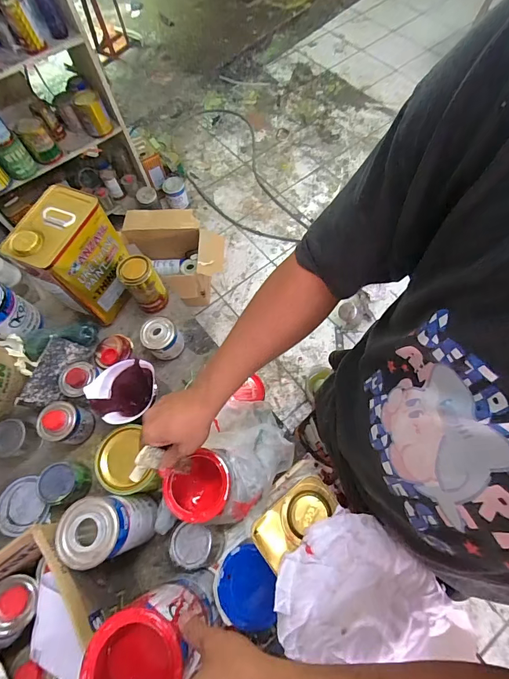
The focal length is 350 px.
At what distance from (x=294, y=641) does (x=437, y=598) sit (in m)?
0.153

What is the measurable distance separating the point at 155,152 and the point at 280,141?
804mm

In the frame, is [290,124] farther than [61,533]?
Yes

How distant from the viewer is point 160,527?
60.3 centimetres

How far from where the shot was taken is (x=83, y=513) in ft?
1.619

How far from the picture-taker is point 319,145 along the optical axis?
6.929 feet

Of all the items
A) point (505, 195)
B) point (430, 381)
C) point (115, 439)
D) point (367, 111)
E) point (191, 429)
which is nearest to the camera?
point (505, 195)

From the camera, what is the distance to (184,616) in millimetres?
399

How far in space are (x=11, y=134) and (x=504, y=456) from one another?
1.699 m

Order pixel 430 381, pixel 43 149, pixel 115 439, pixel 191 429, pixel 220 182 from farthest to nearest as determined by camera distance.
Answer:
pixel 220 182
pixel 43 149
pixel 115 439
pixel 191 429
pixel 430 381

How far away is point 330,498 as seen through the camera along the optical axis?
42.4 centimetres

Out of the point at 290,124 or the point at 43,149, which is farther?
the point at 290,124

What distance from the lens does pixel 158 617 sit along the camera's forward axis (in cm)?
39.9

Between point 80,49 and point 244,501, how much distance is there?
5.208ft

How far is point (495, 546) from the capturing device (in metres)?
0.255

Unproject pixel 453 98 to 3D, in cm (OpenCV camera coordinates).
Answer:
(11.6, -14.1, 19.9)

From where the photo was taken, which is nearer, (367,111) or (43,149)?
(43,149)

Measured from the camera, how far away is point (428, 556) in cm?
34.3

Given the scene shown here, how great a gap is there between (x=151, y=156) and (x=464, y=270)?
1.930 metres

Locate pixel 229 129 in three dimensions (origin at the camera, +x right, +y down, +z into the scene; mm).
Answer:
(-163, -1363, 2225)

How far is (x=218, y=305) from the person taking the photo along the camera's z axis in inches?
65.93

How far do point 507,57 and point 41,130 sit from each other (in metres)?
1.644

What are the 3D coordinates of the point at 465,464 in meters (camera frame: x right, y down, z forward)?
(0.159, 0.093, 0.266)
